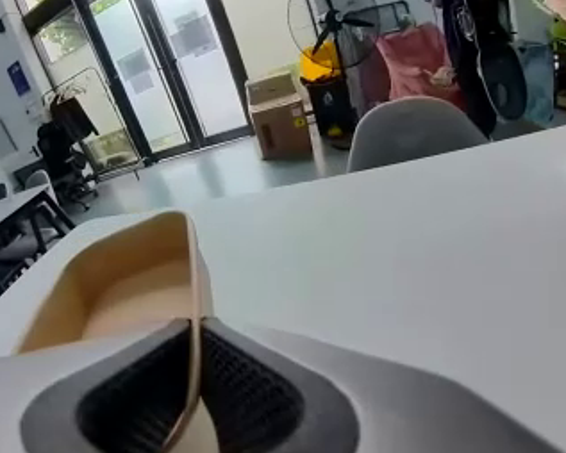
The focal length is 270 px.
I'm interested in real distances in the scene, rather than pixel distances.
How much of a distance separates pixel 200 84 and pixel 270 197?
3.09 metres

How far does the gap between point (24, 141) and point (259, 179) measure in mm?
3719

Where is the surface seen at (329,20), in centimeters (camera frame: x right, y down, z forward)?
(45.1, -152.6, 176.9)

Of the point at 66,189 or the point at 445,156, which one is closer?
the point at 445,156

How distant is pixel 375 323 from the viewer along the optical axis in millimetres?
240

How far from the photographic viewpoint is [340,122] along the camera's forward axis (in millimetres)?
2670

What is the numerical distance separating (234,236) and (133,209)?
2.42 meters

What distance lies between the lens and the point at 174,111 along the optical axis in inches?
118.67

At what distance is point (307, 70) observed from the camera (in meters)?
2.51

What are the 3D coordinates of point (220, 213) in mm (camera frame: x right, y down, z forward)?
(-99, -20, 426)

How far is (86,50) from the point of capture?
2.36m

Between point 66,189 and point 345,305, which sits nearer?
point 345,305

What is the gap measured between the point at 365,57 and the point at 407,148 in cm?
207.8

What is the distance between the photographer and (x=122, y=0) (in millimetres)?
2104

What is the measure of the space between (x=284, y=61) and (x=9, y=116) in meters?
4.06

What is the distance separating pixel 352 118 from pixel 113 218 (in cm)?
259.7

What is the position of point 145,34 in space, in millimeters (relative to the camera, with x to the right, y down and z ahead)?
(-1502, -2285, 2398)

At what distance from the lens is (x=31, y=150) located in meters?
2.77

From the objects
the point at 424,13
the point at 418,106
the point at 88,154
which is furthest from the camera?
the point at 88,154

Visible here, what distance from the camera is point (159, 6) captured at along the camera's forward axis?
88.23 inches

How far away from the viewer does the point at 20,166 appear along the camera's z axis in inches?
107.43

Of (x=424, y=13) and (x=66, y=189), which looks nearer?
(x=424, y=13)

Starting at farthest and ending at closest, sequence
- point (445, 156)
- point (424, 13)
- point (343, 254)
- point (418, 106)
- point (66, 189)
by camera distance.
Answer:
point (66, 189) → point (424, 13) → point (418, 106) → point (445, 156) → point (343, 254)
